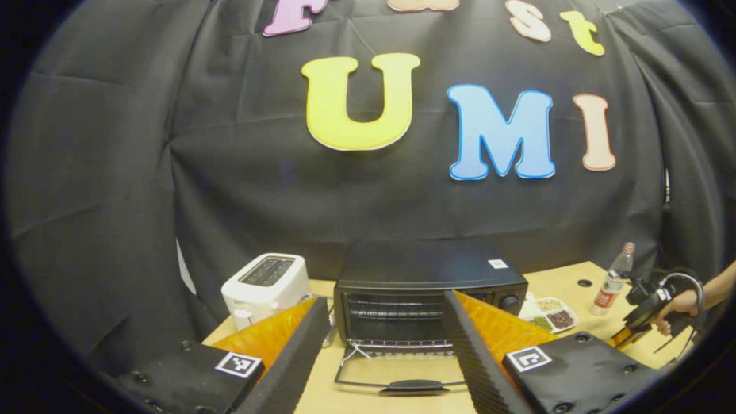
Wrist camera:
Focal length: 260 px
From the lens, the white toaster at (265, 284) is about 19.1 inches away.
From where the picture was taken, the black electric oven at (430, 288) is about 16.1 inches away.
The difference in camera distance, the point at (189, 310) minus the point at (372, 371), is 12.8 inches.
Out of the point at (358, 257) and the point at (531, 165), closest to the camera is the point at (358, 257).
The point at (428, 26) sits 23.2 inches from the camera.
